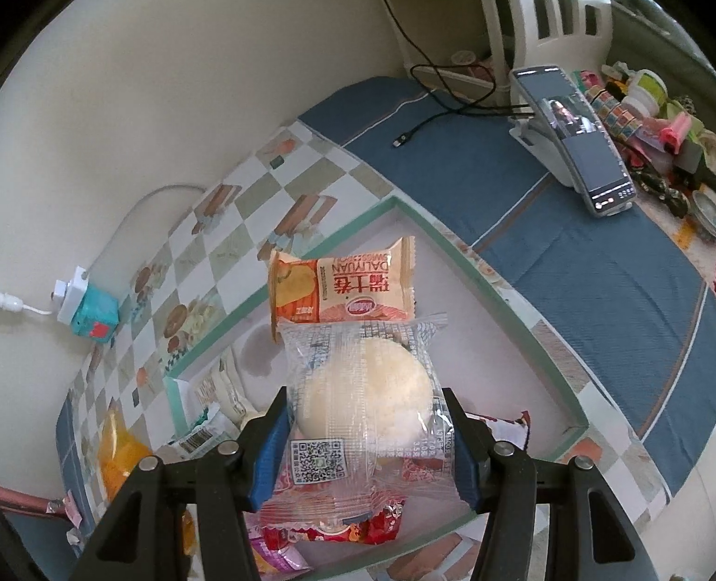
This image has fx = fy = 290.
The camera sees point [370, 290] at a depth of 0.175 metres.
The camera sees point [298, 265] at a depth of 0.191 metres.
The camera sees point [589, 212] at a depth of 0.201 metres.
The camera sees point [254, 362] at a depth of 0.249 metres.
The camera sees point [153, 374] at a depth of 0.302 metres.
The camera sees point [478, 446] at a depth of 0.070 metres.
